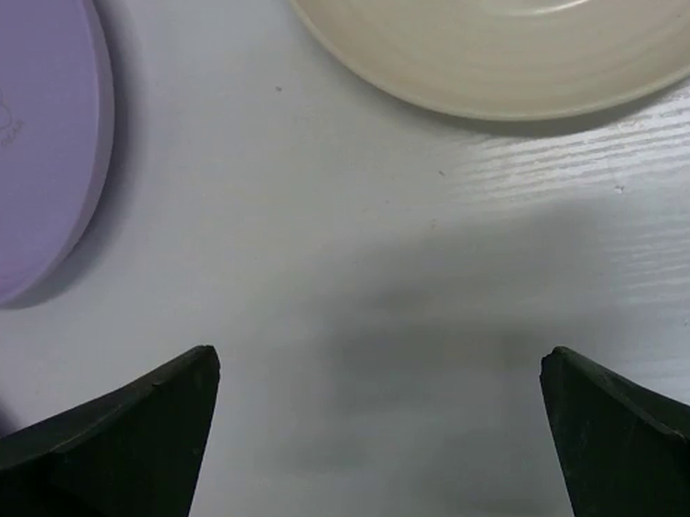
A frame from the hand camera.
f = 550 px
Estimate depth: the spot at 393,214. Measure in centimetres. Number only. 21.4
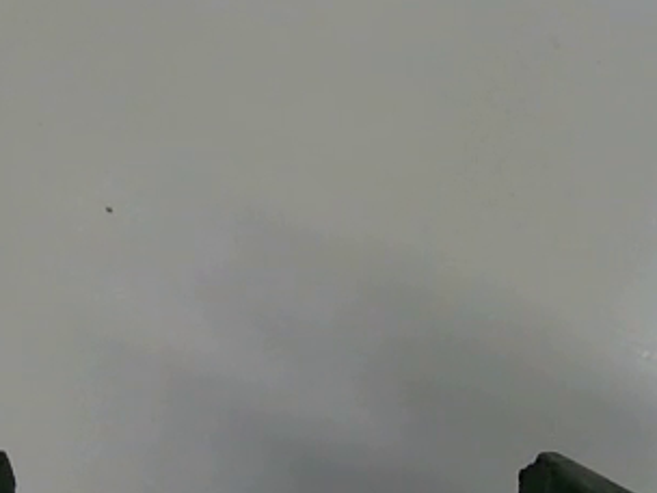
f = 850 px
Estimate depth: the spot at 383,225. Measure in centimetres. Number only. 32.5
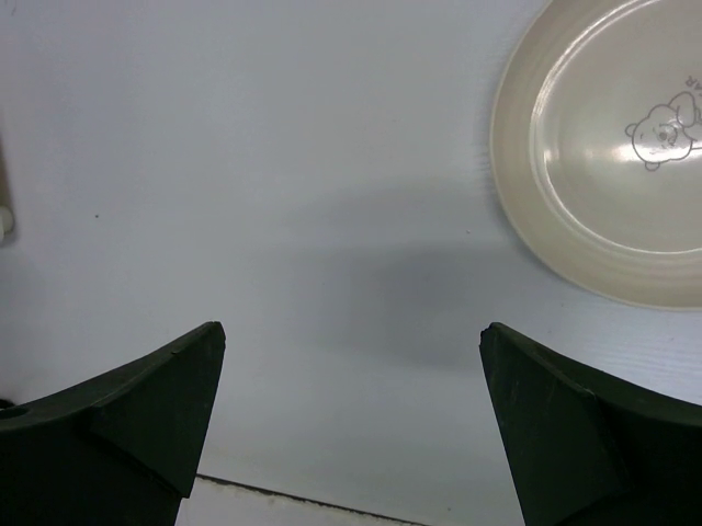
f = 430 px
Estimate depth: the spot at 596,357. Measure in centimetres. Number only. 27.7
